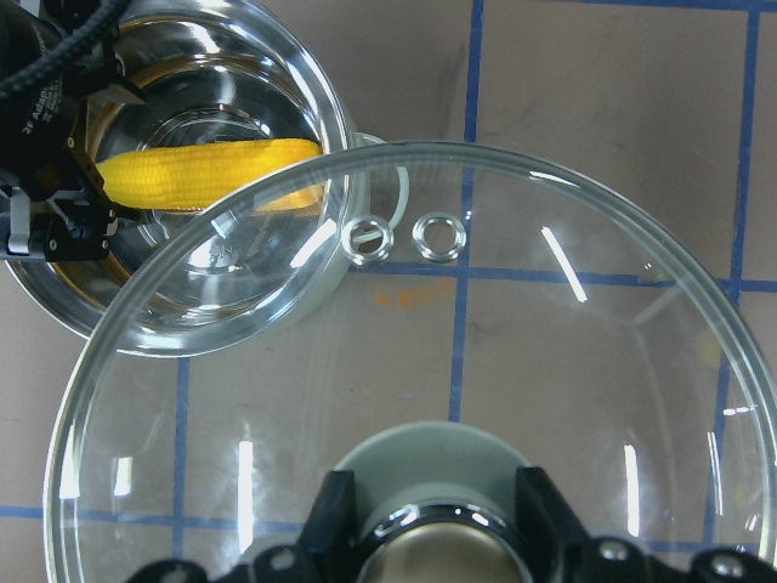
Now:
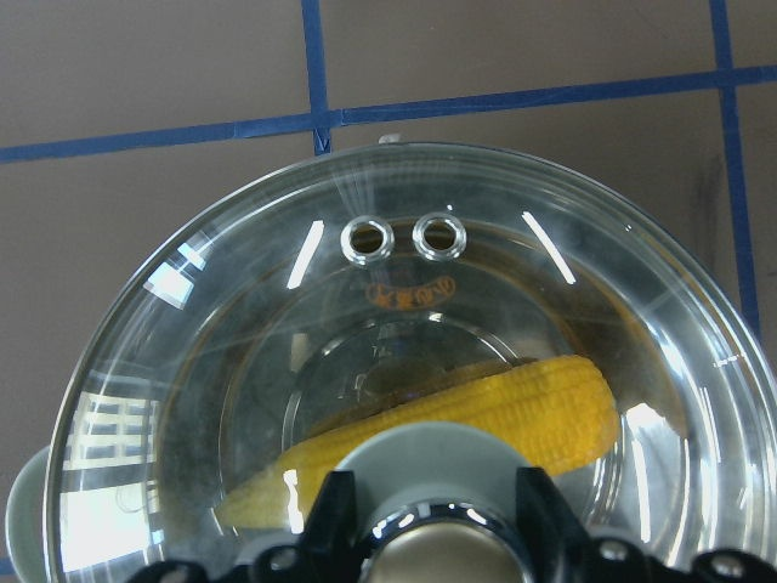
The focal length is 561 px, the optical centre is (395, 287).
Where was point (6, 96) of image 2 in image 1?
out of view
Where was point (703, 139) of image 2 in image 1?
[454, 32]
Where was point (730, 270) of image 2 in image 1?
[457, 126]
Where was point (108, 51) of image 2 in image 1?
out of view
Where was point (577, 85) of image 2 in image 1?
out of view
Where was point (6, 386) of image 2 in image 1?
out of view
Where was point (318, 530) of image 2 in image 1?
on the gripper
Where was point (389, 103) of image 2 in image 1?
out of view
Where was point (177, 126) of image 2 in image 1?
out of view
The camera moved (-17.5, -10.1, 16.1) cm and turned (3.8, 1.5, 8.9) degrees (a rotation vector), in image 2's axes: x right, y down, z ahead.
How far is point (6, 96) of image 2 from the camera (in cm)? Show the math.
Match in image 1: out of view, so can't triangulate
Depth by eye ≈ 32.5 cm
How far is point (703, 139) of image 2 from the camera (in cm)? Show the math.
Match in image 1: (454, 32)
Lens distortion: small
With the camera's turn undone = (454, 32) rotated by (-3.8, -1.5, -8.9) degrees = (402, 71)
Shift in x = 402 − 703 = -301 px
Pixels from centre = 402 − 395 = 7 px
Depth = (focal length × move right − pixels from centre × move ahead) / shift = (561 × (-17.5) − 7 × 16.1) / (-301) = (-9817.5 − 112.7) / (-301) = -9930.2 / (-301) = 33.0 cm
